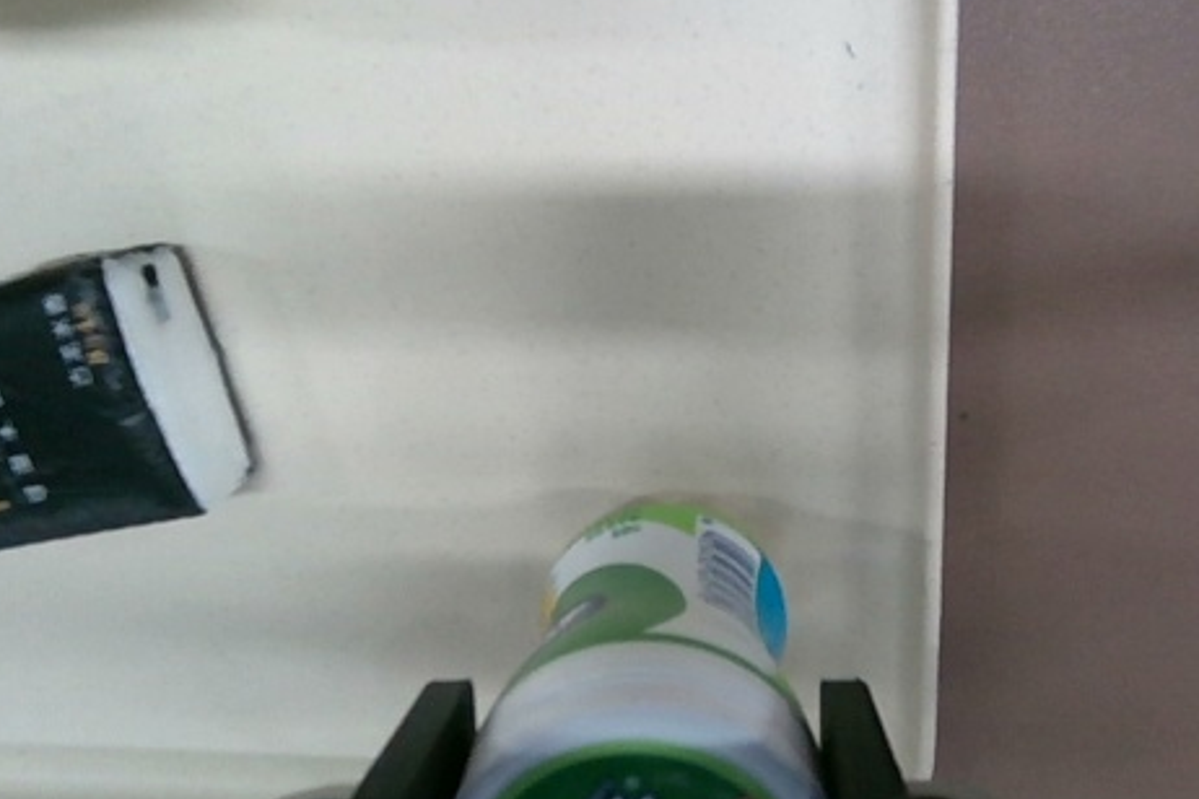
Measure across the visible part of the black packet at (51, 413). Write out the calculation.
Real size: about 5.4 cm
Endpoints: (26, 275), (74, 535)
Size in the image = sqrt((74 - 26)^2 + (535 - 275)^2) = 264 px
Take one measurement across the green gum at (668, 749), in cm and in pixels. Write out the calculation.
Real size: about 4.5 cm
Endpoints: (473, 749), (813, 749)
Size in the image = 813 - 473 = 340 px
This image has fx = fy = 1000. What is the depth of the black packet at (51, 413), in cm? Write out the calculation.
Distance = focal length * real size / size in the image = 1000 * 5.4 / 264 = 20.5 cm
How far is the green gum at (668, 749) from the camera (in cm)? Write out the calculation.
Distance = focal length * real size / size in the image = 1000 * 4.5 / 340 = 13.2 cm
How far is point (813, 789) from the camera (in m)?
0.130
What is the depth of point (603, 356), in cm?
21.1
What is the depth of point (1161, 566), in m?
0.214
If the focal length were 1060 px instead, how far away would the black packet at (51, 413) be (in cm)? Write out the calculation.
Distance = focal length * real size / size in the image = 1060 * 5.4 / 264 = 21.7 cm
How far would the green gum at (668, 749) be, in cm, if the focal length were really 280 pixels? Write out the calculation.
Distance = focal length * real size / size in the image = 280 * 4.5 / 340 = 3.7 cm
